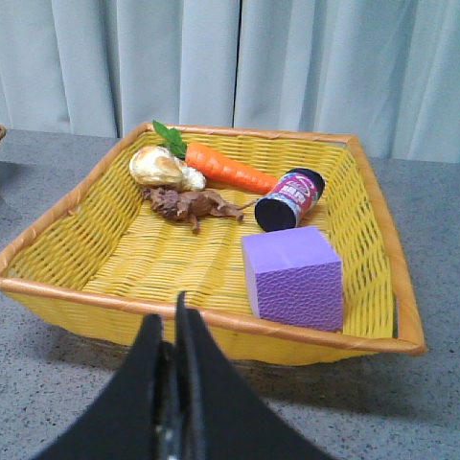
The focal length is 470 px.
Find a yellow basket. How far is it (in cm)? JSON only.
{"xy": [100, 263], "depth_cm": 45.3}
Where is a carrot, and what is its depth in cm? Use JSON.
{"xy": [201, 157], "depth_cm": 58.7}
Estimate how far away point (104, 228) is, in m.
0.485
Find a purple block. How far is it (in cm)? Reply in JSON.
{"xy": [293, 267], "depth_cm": 32.7}
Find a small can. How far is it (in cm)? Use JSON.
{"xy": [280, 210], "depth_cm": 48.6}
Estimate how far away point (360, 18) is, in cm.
62.7
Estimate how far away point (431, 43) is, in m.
0.628
